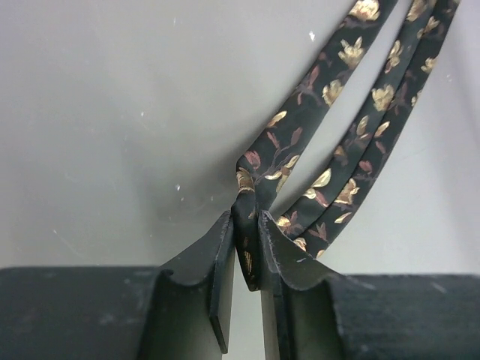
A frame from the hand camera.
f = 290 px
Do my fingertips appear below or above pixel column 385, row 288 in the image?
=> Above
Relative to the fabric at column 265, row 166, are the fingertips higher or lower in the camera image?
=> Lower
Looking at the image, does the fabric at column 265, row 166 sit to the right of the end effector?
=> Yes
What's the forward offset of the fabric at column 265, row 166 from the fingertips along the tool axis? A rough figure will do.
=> Around 4 cm
